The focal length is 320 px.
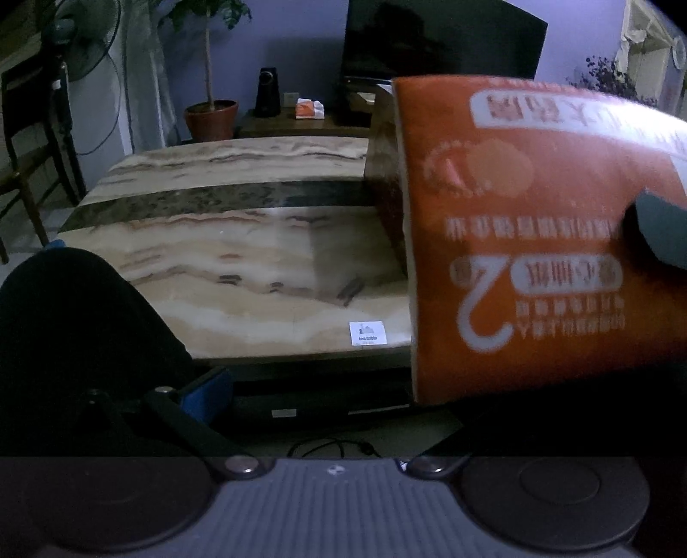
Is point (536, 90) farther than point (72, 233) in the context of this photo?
No

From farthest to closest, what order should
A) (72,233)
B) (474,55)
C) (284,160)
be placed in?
(474,55) > (284,160) > (72,233)

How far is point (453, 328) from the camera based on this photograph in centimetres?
6.0

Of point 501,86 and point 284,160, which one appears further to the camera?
point 284,160

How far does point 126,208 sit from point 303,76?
132.2 centimetres

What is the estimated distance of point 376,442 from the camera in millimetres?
618

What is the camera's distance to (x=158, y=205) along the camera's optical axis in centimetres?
54.6

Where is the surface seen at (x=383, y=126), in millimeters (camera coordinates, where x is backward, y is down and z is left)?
(-488, -293, -82)

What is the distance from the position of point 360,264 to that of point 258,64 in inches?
58.20

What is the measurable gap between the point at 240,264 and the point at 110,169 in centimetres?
61.9

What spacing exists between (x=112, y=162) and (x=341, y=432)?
1.462m

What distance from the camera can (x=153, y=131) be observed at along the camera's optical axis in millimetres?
1131

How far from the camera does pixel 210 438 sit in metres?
0.072

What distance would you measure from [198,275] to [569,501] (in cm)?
46.0

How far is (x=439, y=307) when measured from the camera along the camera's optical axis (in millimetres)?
62

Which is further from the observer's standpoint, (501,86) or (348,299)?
(348,299)

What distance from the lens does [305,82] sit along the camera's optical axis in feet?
4.619

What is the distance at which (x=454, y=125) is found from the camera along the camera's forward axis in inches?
2.59

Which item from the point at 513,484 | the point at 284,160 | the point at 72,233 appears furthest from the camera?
the point at 284,160

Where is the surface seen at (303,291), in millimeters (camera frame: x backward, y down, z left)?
(-422, -9, 43)

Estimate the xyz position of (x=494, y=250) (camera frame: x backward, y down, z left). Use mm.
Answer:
(-59, -10, -32)

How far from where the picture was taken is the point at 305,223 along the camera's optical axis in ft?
1.721

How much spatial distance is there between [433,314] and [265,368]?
1.066 ft
